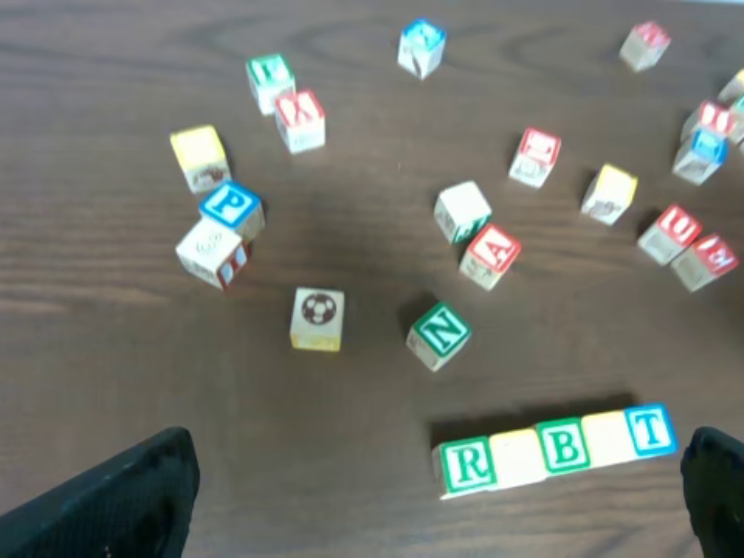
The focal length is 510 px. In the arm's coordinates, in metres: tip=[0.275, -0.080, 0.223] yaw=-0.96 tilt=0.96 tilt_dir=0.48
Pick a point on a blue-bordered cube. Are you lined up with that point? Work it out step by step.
Blue-bordered cube: at (423, 37)
Going straight down, the gripper lands at: (357, 517)
Offset right in the picture ≈ 0.023 m
Offset up in the picture ≈ 0.376 m
Picture right, in the arm's axes = (cos(yaw), sin(yaw)) = (cos(-0.96), sin(-0.96)) = (0.574, -0.819)
Picture up, in the arm's axes = (-sin(yaw), cos(yaw)) = (0.819, 0.574)
Move = offset right · picture right + offset up · picture up = 0.023 · (0.574, -0.819) + 0.376 · (0.819, 0.574) = (0.321, 0.197) m
Goal = tip + move = (0.275, -0.080) + (0.321, 0.197) = (0.596, 0.117) m
Length of the move = √(0.321² + 0.197²) = 0.377 m
Lined up (within 0.02 m)? 0.377 ≥ 0.02, so no
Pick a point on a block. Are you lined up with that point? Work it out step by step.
Block: at (196, 144)
Going straight down, the gripper lands at: (357, 517)
Offset right in the picture ≈ -0.133 m
Offset up in the picture ≈ 0.231 m
Picture right, in the arm's axes = (cos(yaw), sin(yaw)) = (cos(-0.96), sin(-0.96)) = (0.574, -0.819)
Picture up, in the arm's axes = (-sin(yaw), cos(yaw)) = (0.819, 0.574)
Move = offset right · picture right + offset up · picture up = -0.133 · (0.574, -0.819) + 0.231 · (0.819, 0.574) = (0.113, 0.242) m
Goal = tip + move = (0.275, -0.080) + (0.113, 0.242) = (0.388, 0.162) m
Length of the move = √(0.113² + 0.242²) = 0.267 m
Lined up (within 0.02 m)? 0.267 ≥ 0.02, so no
